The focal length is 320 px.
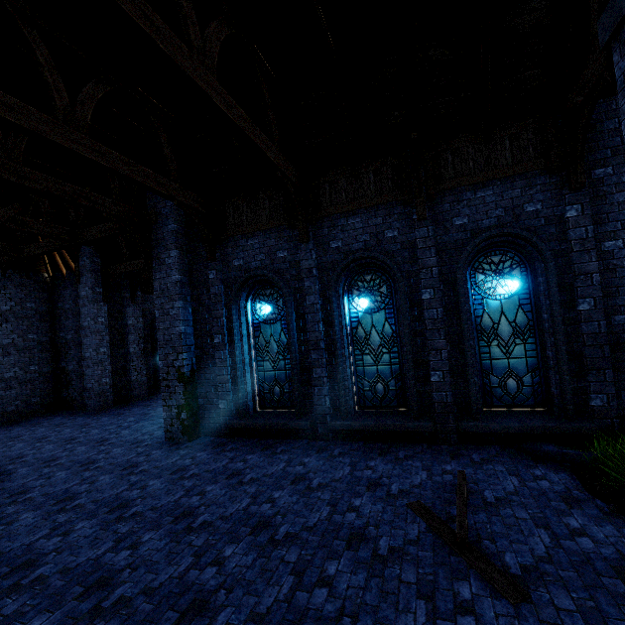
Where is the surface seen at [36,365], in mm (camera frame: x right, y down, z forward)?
(-13675, 2628, 15736)

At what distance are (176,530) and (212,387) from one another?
4.81 metres

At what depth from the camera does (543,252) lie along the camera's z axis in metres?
6.58

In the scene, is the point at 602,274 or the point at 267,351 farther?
the point at 267,351

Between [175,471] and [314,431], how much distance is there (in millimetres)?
3473

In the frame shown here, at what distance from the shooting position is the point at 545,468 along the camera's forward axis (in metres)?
5.82

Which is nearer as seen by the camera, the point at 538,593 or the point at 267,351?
the point at 538,593

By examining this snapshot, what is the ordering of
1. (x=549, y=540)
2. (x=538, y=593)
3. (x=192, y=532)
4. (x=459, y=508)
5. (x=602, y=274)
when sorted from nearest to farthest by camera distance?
(x=538, y=593)
(x=549, y=540)
(x=459, y=508)
(x=192, y=532)
(x=602, y=274)

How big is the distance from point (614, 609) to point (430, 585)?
169 cm

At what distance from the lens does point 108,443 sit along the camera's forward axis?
9.90 m

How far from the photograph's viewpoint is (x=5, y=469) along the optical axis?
8.49 meters

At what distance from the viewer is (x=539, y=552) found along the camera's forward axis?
3848mm

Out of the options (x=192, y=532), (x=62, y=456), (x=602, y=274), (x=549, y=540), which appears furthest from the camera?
(x=62, y=456)

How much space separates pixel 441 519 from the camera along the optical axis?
15.1ft

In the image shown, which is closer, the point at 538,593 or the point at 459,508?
the point at 538,593

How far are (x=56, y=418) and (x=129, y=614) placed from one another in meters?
14.8

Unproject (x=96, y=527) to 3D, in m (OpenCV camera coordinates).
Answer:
(-3.63, 3.61, 5.32)

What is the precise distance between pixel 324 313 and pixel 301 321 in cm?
71

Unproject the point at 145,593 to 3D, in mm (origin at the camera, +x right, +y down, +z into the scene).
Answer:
(-2008, 3378, 3797)

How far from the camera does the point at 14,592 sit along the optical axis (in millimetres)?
4020

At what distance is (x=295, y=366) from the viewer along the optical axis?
27.7 ft

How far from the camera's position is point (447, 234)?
744 cm

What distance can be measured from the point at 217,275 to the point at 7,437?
10.6 metres
